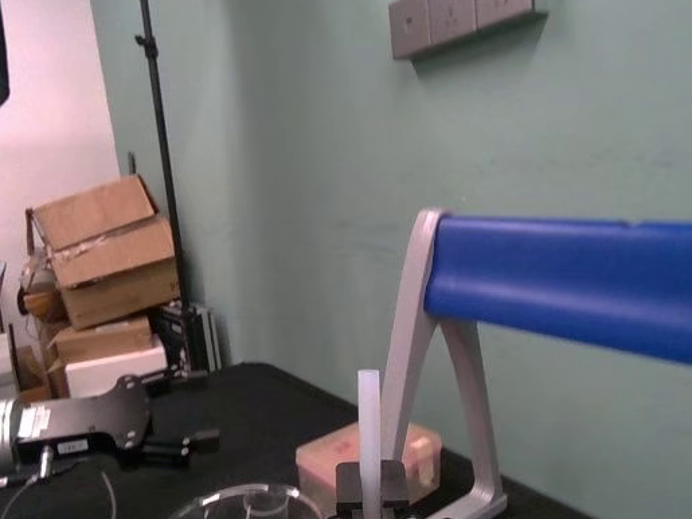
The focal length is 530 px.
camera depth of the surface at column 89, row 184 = 2379 mm
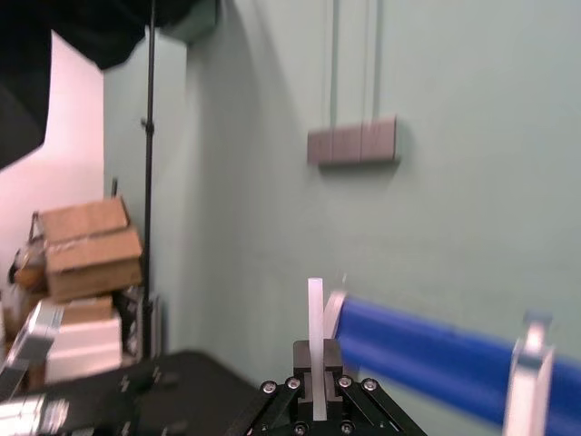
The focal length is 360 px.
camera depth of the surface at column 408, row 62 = 760 mm
